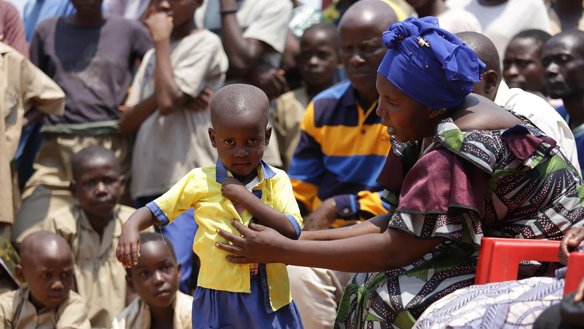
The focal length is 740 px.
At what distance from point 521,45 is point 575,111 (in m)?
0.67

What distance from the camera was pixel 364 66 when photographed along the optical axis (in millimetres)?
4402

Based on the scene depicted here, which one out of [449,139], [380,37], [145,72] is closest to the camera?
[449,139]

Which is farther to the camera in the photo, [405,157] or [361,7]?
[361,7]

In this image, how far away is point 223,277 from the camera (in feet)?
9.45

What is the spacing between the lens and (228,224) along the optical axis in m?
2.90

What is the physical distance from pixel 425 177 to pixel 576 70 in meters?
2.52

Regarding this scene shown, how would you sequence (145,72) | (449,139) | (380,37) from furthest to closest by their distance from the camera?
1. (145,72)
2. (380,37)
3. (449,139)

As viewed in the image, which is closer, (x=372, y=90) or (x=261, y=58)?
(x=372, y=90)

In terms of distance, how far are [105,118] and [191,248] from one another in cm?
122

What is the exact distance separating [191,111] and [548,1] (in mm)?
3671

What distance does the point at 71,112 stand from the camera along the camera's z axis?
5406 mm

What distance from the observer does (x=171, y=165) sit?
523cm

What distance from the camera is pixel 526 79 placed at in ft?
17.0

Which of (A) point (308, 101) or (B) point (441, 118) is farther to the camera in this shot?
(A) point (308, 101)

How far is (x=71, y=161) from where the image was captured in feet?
16.9

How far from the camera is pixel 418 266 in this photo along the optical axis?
9.45 feet

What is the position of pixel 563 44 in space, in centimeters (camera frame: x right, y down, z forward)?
(174, -77, 477)

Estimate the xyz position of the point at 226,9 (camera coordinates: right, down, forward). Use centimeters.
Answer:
(-49, -114, 550)

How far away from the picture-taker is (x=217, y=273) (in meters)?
2.89

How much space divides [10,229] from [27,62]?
3.76 ft

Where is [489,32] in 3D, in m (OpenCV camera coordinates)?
(1.50, -1.00, 5.65)

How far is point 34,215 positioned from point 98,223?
18.2 inches
